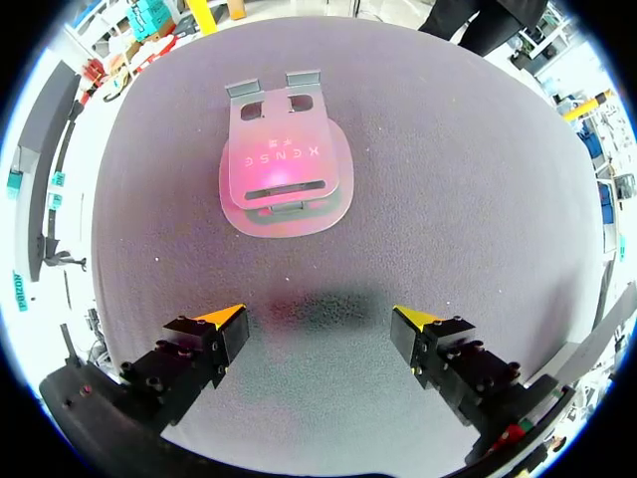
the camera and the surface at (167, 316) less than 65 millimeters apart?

no

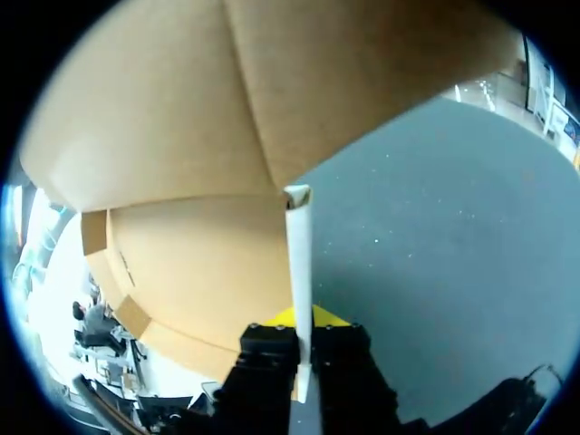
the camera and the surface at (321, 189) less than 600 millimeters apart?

yes

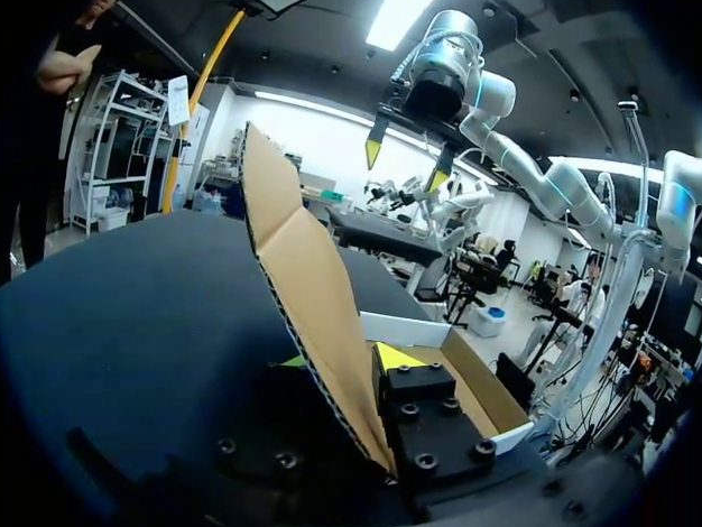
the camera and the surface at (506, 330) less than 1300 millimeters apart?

no

